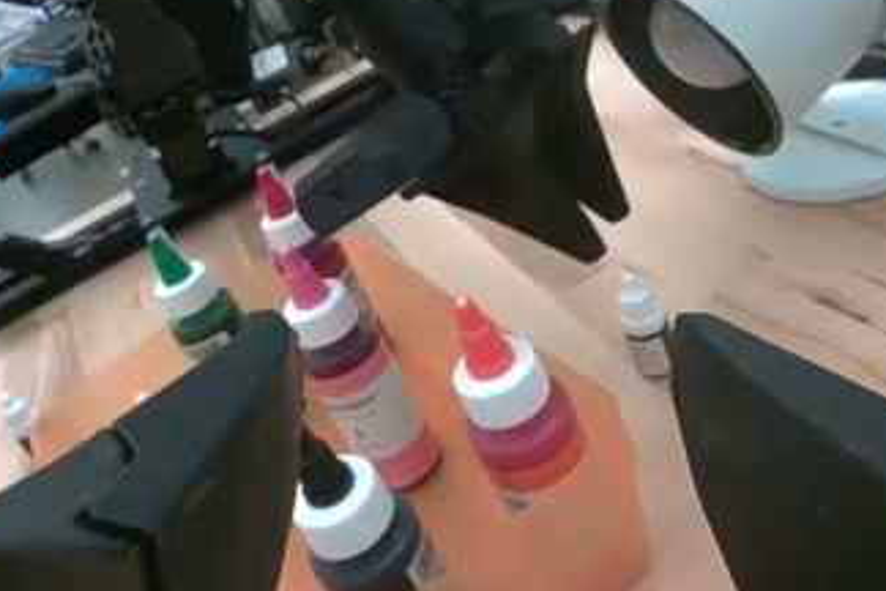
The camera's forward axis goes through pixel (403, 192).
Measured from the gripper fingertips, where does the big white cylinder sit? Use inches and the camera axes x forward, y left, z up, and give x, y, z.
(9.7, -5.3, 3.3)

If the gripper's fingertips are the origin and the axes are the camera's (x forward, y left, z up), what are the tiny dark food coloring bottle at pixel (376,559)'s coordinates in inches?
(5.5, 0.7, -3.3)

